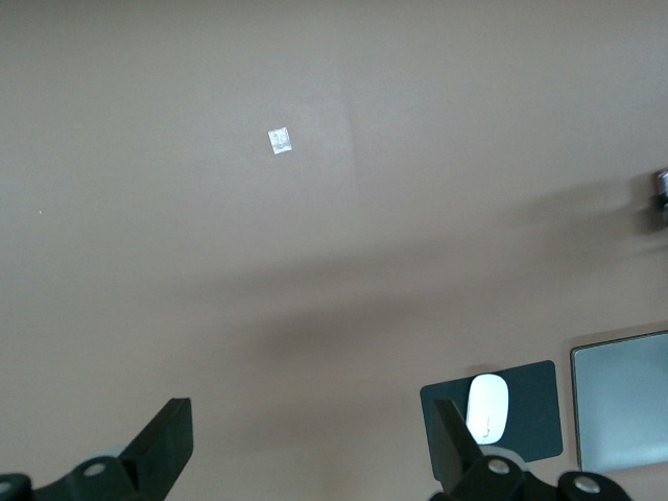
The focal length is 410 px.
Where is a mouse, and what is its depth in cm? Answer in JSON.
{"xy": [487, 394], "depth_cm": 58.6}
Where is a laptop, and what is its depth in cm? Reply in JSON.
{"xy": [620, 375], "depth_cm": 60.4}
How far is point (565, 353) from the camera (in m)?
0.60
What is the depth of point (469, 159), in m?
0.54
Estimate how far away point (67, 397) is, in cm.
57.2
